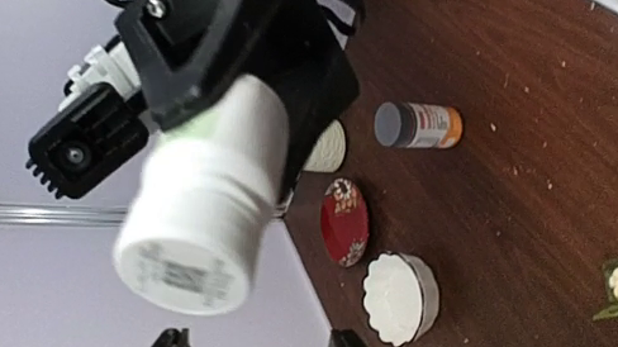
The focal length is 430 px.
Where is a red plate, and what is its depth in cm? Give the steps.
Position in the image: (346, 220)
Endpoints: (344, 179), (344, 266)
Size in the image = 266 - 179 = 87 px
Actual size ≈ 15.7 cm
Depth = focal length * actual size / size in the image = 430 * 15.7 / 87 = 77.6 cm
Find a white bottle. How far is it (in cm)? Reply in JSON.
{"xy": [188, 243], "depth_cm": 6.5}
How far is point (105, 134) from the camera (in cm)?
17.8
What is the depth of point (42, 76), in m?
0.715
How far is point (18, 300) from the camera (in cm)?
70.0
